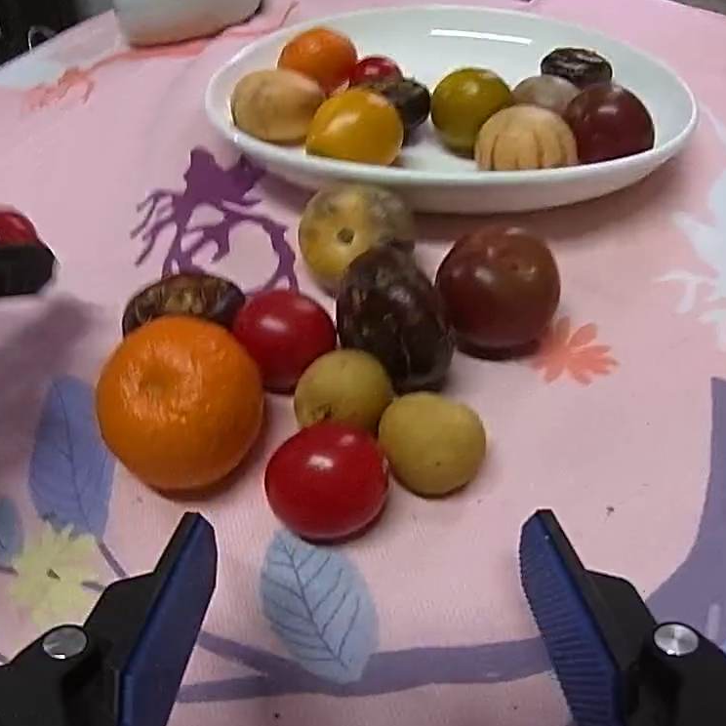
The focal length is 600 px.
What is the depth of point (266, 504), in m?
0.161
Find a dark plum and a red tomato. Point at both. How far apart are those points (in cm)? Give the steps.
Dark plum: at (498, 291), depth ≈ 17.3 cm
Red tomato: at (327, 481), depth ≈ 14.0 cm
Offset across the image ≈ 6.9 cm
Depth offset = 17.3 − 14.0 = 3.3 cm
Straight-line distance = √(offset across the image² + depth offset²) = √(6.9² + 3.3²) = 7.6 cm
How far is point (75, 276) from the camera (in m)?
0.236
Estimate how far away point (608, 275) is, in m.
0.214
